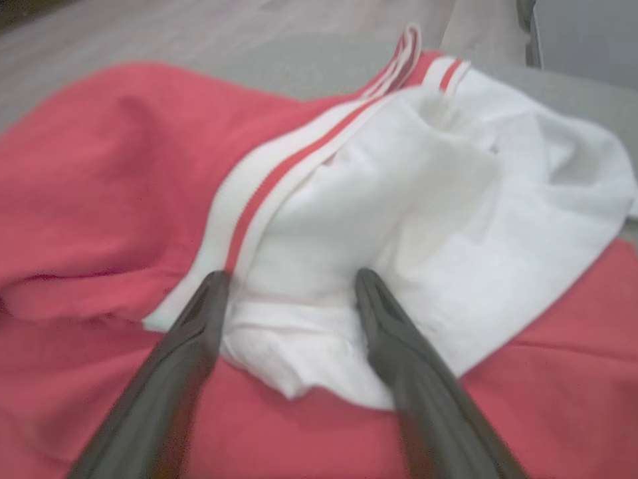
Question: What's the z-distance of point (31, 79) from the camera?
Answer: About 101.9 cm from the camera.

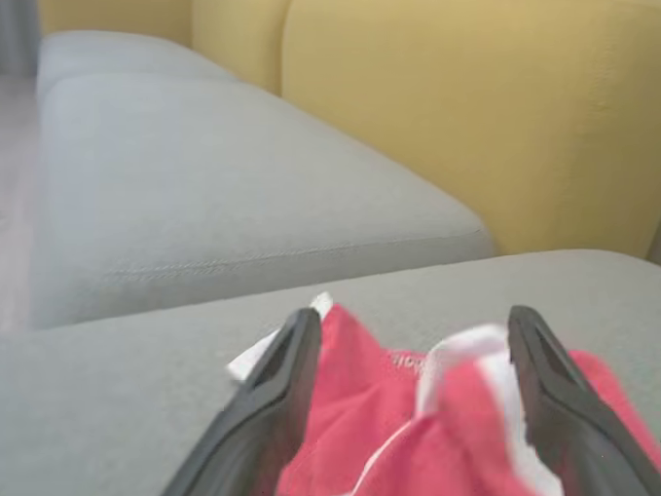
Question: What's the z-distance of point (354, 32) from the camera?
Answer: About 110.8 cm from the camera.

